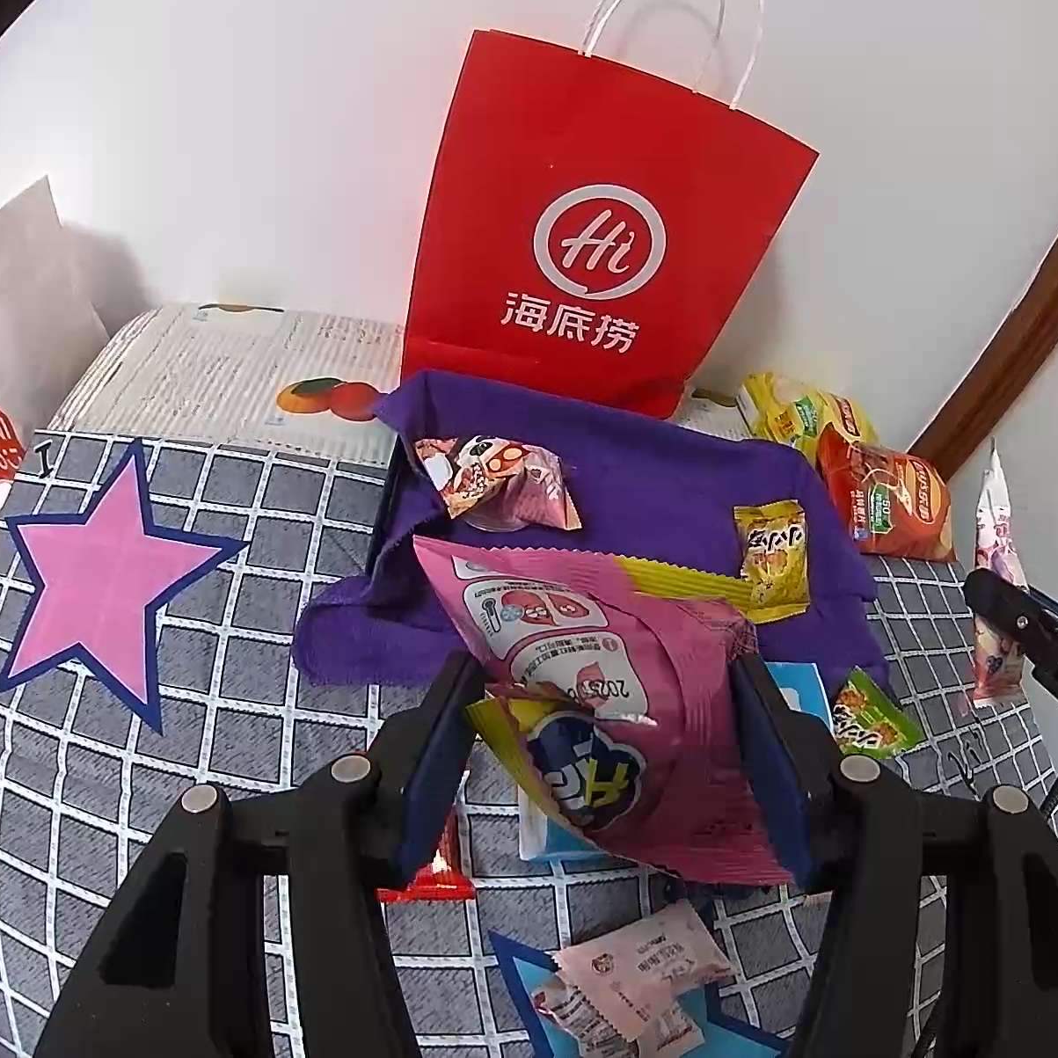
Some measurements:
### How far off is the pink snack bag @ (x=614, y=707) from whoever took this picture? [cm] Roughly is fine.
It's 10 cm away.

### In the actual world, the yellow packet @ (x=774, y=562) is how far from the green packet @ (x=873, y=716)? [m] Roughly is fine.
~0.12 m

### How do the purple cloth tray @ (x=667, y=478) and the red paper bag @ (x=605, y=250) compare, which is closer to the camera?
The nearer one is the red paper bag.

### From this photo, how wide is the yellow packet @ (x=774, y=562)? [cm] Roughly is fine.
Best guess: 5 cm.

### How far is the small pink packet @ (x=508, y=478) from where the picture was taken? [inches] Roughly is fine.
Close to 12 in.

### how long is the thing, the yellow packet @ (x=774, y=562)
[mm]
About 82 mm.

